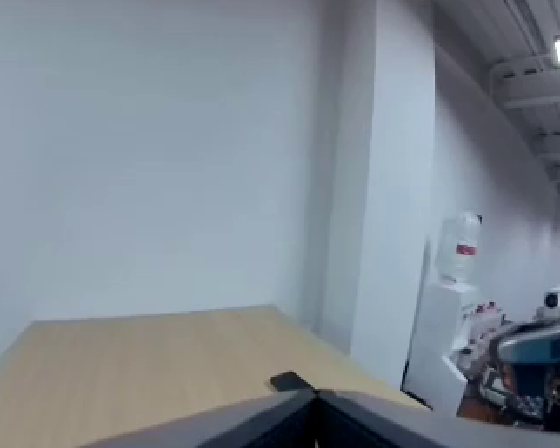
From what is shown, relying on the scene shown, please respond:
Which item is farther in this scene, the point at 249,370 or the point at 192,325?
the point at 192,325

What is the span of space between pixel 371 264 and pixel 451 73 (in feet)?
6.13

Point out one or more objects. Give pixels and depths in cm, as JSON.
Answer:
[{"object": "black slab", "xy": [289, 382], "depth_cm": 55.0}]

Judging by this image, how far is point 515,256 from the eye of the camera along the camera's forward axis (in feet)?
8.92

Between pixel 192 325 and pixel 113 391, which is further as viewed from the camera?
pixel 192 325

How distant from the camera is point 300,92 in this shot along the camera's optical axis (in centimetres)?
119.0

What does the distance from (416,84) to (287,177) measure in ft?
2.86

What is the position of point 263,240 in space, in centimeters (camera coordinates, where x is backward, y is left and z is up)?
(-114.4, 7.2, -7.0)

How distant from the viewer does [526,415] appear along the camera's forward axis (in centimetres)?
85.2

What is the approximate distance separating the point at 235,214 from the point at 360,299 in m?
0.67

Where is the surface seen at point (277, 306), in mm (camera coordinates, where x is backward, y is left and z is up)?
(-1192, 16, -386)

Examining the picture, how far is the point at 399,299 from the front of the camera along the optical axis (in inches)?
49.49

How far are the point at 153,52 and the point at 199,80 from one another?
204 mm

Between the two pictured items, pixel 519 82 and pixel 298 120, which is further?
pixel 519 82

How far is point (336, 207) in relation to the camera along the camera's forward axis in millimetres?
1274

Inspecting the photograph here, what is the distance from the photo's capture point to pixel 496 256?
7.807ft

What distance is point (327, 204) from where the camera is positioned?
1.30 metres

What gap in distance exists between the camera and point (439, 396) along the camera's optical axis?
1225mm
